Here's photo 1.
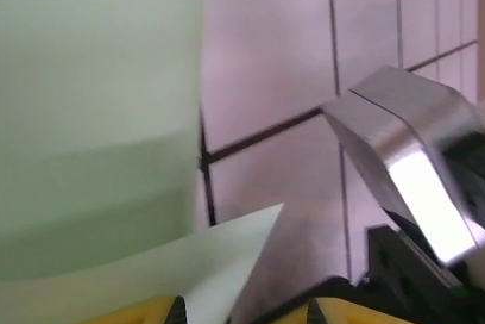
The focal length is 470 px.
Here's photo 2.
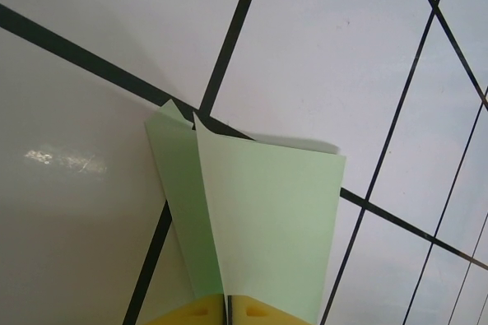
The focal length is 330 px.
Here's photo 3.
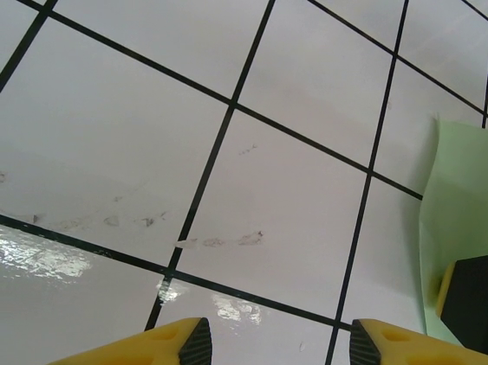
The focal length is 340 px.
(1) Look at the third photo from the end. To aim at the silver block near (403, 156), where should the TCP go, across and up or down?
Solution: right by 33mm, up by 26mm
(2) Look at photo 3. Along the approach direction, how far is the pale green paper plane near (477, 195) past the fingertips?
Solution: 171mm
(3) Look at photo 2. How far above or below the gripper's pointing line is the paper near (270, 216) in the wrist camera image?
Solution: up by 15mm
